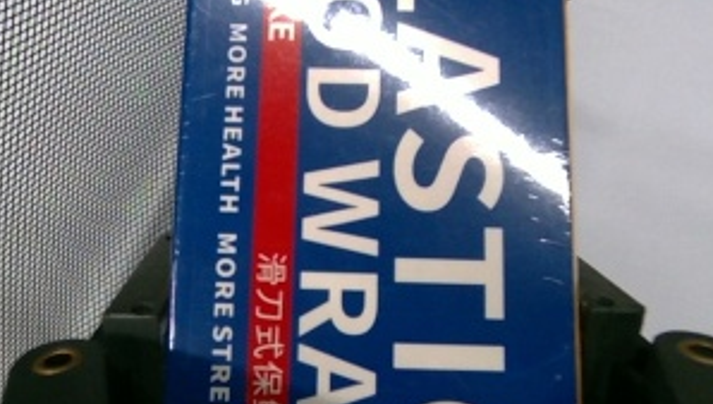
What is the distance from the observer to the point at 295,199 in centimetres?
7.2

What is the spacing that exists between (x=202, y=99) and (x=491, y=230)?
4.4 centimetres

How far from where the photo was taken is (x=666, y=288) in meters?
0.27

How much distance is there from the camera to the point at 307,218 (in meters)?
0.07

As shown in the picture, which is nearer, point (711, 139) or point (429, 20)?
point (429, 20)

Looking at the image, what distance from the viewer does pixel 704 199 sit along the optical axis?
275 millimetres

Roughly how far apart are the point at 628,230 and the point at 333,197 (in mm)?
245

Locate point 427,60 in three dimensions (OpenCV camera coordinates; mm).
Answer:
(10, -20, 76)

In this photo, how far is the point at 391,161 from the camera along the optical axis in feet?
0.24

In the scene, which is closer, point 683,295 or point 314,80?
point 314,80

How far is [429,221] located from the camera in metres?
0.07

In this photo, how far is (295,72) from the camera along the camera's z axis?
0.07 m

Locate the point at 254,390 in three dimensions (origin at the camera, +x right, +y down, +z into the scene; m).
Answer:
(-0.014, 0.025, 0.067)

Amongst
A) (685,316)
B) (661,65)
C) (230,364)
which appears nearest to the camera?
(230,364)

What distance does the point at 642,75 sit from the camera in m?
0.29

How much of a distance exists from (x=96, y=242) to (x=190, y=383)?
263 millimetres

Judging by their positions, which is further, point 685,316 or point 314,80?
point 685,316

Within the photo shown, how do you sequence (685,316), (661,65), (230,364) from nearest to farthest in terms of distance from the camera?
(230,364), (685,316), (661,65)

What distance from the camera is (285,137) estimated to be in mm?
73

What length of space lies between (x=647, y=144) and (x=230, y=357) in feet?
0.91

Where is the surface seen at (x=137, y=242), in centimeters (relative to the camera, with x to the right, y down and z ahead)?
(-12.8, 2.4, 29.3)

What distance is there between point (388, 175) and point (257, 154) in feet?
0.06
